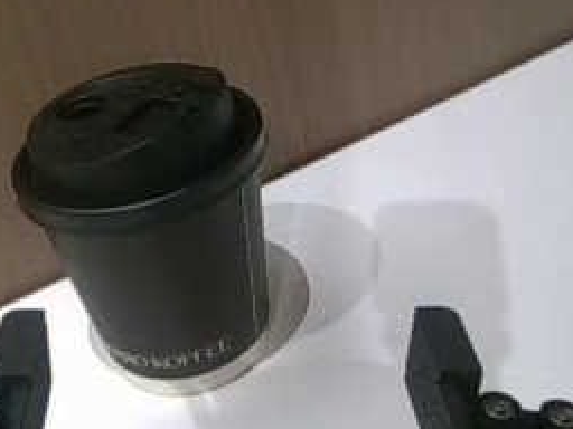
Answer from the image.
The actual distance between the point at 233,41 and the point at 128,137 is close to 13.7 centimeters.
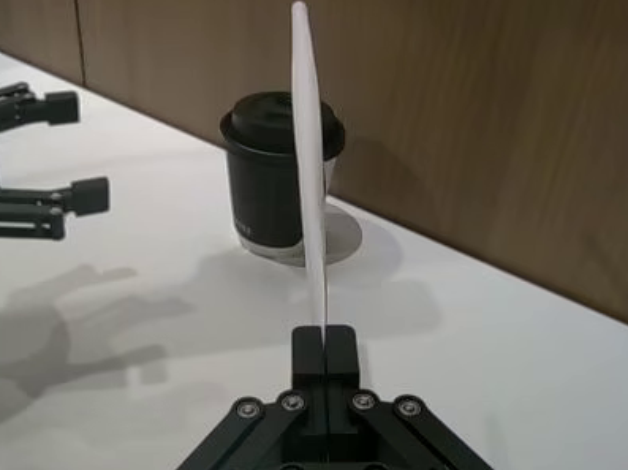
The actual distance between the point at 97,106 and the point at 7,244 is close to 23.9 centimeters.
